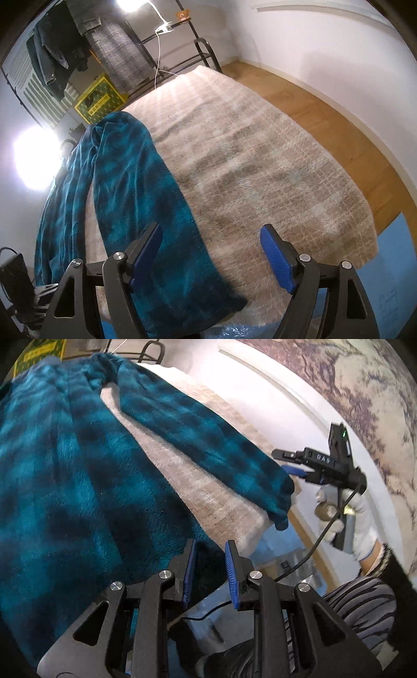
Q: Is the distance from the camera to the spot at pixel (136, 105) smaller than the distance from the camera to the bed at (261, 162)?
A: No.
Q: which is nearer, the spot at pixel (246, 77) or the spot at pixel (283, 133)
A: It's the spot at pixel (283, 133).
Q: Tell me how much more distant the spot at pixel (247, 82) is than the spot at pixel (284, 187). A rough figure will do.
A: It's 74 cm farther away.
